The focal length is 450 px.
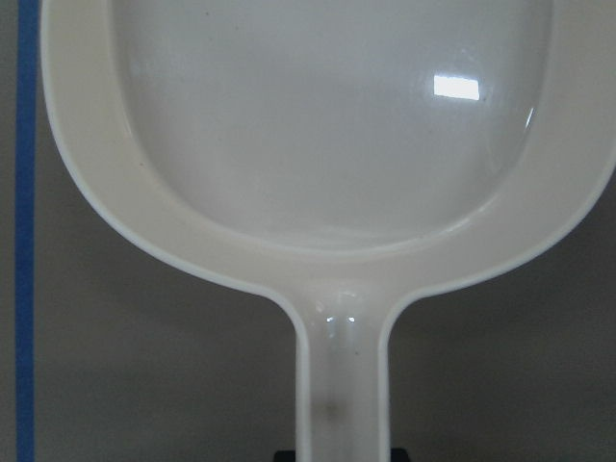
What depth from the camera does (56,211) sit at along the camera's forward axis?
22.7cm

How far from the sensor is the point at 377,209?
0.660 ft

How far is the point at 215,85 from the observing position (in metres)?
0.199

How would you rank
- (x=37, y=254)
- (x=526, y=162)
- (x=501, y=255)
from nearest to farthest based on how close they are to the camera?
(x=501, y=255)
(x=526, y=162)
(x=37, y=254)

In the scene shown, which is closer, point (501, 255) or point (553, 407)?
point (501, 255)

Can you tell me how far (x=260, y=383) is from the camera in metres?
0.239

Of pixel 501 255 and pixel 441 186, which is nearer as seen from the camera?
pixel 501 255

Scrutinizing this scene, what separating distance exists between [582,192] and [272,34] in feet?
0.469

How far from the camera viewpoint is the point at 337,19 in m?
0.196

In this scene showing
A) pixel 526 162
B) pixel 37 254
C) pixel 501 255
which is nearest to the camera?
pixel 501 255

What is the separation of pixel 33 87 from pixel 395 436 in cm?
26.0

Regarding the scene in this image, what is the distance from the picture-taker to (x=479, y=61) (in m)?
0.201

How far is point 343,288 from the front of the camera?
0.545 feet

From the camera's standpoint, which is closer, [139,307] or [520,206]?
[520,206]

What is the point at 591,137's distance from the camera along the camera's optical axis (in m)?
0.179

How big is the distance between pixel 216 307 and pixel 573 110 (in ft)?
0.619

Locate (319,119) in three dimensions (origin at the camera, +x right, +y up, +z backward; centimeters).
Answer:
(0.5, 5.1, -20.0)

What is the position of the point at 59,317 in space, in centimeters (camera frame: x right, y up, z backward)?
(-13.1, -4.4, -23.5)

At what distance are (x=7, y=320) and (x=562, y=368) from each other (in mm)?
297

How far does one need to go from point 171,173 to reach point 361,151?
0.278 ft

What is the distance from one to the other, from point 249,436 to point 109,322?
97 mm

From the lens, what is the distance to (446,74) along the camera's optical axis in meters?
0.201

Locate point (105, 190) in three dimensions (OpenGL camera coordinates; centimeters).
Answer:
(-7.5, 1.6, -16.6)
